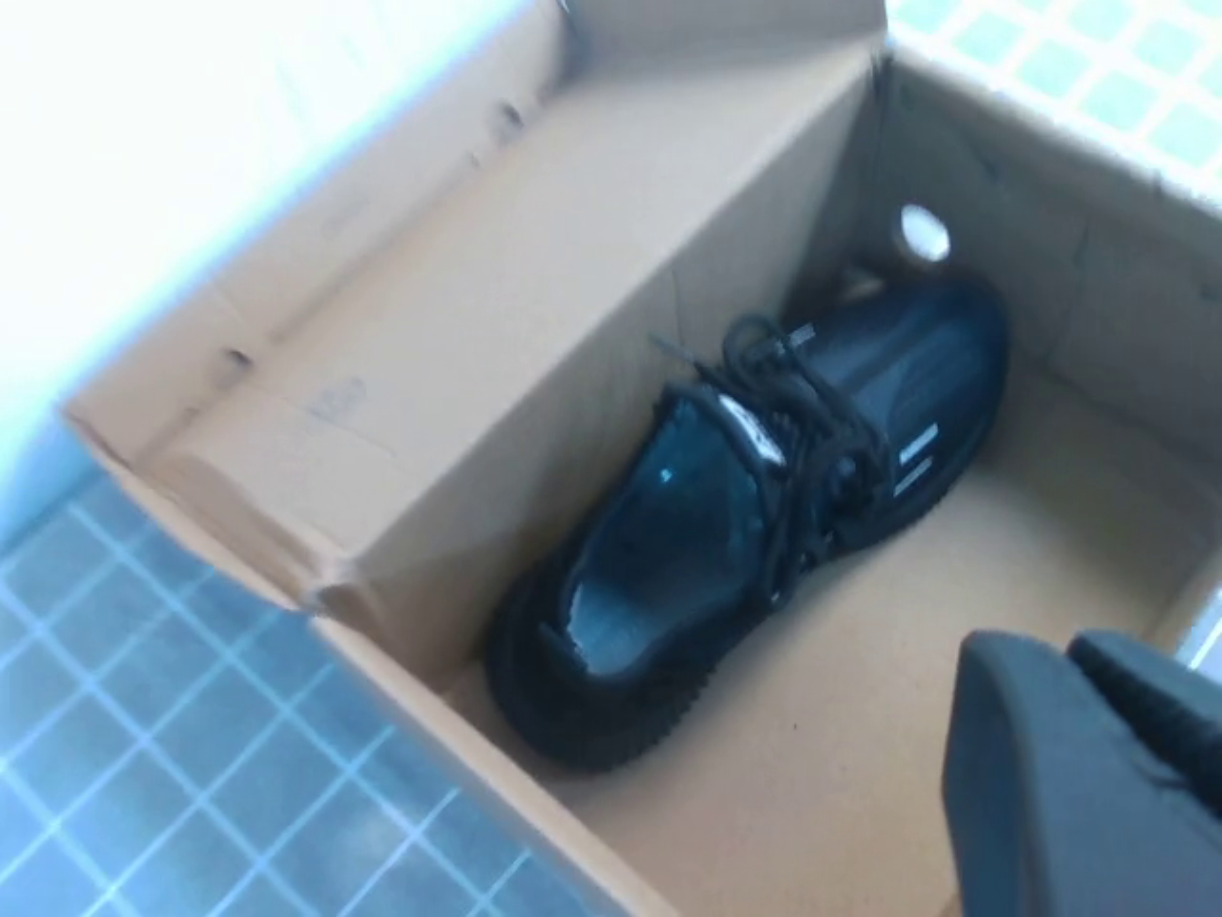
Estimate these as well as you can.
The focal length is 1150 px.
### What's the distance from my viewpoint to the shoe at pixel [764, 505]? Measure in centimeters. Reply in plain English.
From the viewpoint of this photo, the shoe at pixel [764, 505] is 43.0 cm away.

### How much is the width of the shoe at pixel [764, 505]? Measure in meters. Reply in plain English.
The shoe at pixel [764, 505] is roughly 0.091 m across.

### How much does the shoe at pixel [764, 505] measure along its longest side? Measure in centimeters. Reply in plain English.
At full length, the shoe at pixel [764, 505] measures close to 27.0 cm.

